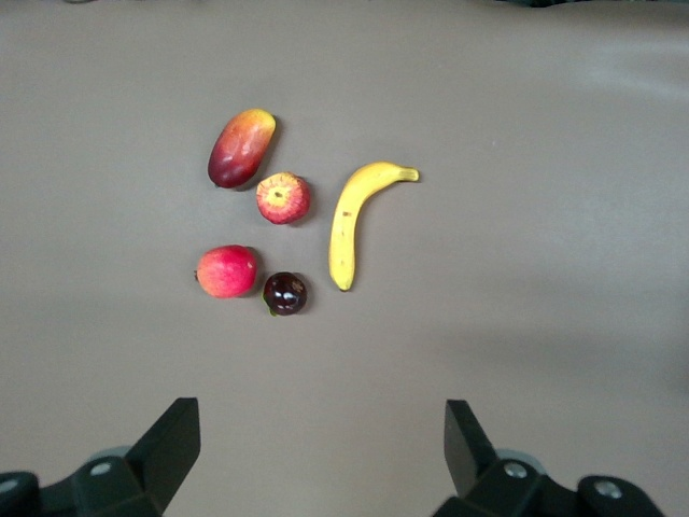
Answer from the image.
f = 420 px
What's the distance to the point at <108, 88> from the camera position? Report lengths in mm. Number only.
629
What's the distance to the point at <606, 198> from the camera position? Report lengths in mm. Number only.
550
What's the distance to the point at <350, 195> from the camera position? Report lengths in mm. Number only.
555
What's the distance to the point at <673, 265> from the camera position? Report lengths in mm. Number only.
544
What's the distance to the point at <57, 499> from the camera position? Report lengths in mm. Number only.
100
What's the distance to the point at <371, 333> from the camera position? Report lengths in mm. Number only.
600
